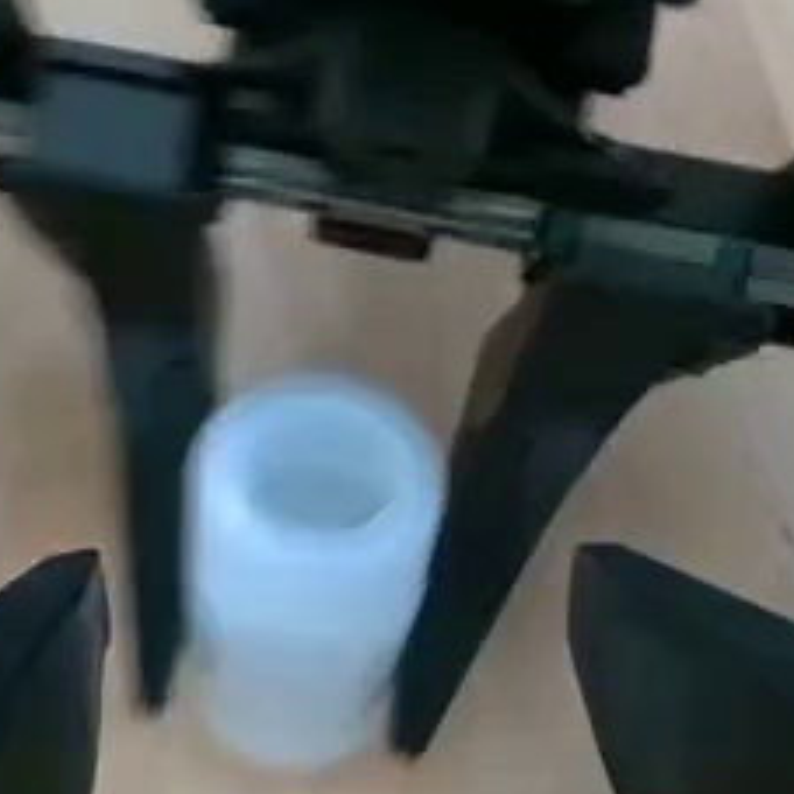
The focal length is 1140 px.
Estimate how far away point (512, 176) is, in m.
0.153
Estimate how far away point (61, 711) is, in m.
0.087
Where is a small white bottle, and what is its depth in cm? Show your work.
Pixel: (309, 568)
Edge pixels: (184, 565), (425, 579)
Span in pixels = √((425 - 184)² + (579 - 565)²) = 241 px
Real span ≈ 3.1 cm
Depth = focal length × real span / span in pixels = 1140 × 3.1 / 241 = 14.7 cm
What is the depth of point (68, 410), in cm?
21.8
